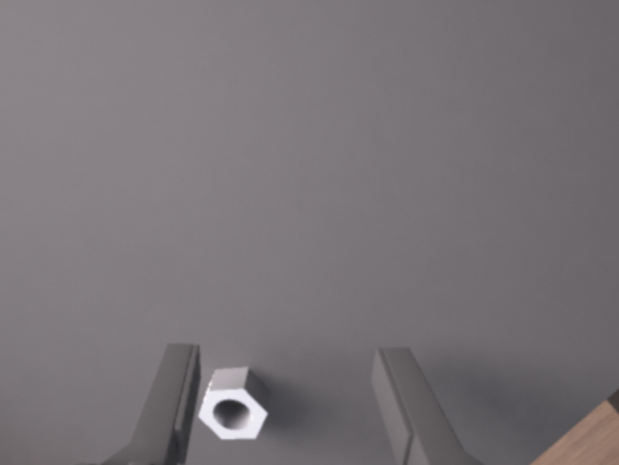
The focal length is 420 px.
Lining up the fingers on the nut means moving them 22 mm left and 43 mm down.
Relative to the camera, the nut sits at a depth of 186 mm.
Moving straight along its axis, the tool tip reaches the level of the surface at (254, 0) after 27 mm.
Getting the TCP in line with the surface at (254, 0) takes 12 mm left and 119 mm up.
